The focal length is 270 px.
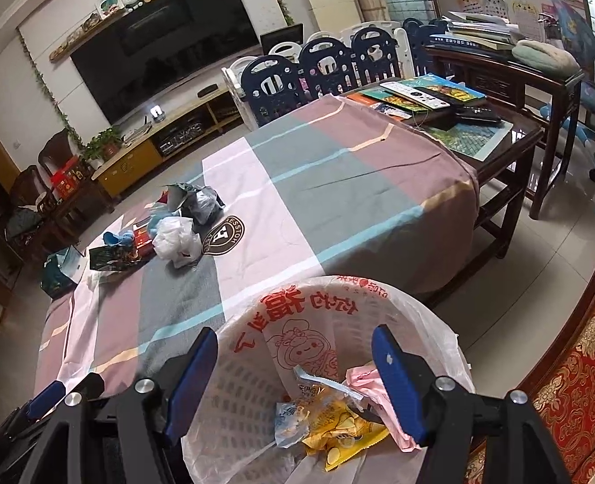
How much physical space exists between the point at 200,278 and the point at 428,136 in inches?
16.89

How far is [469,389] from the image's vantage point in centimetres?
16.4

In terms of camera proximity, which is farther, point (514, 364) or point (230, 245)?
point (514, 364)

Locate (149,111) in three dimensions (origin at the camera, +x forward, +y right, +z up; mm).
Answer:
(2197, -1455, 1314)

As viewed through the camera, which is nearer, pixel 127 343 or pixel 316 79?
pixel 127 343

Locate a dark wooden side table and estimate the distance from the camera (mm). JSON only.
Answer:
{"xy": [514, 141], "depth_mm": 375}

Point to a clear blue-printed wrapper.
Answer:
(288, 421)

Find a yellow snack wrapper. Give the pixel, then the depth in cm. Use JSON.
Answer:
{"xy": [341, 434], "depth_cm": 28.9}

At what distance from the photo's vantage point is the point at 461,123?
455 mm

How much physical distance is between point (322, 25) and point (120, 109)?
2087mm

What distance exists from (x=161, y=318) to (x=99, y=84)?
2.748 m

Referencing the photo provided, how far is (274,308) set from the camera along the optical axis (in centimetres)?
30.3

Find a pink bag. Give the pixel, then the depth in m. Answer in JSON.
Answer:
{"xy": [368, 381], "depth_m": 0.298}

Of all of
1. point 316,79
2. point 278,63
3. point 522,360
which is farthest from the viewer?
point 316,79

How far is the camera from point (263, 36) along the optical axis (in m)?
2.097

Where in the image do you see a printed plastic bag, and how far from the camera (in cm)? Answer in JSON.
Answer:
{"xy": [257, 399], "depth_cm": 32.7}

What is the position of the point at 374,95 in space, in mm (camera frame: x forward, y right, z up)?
(576, 184, 356)

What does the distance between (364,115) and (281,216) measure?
0.329 meters

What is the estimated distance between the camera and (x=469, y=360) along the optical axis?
54.5 centimetres

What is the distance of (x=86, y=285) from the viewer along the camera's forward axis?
1.616ft

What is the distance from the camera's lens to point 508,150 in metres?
0.366

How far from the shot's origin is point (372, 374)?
0.311 metres
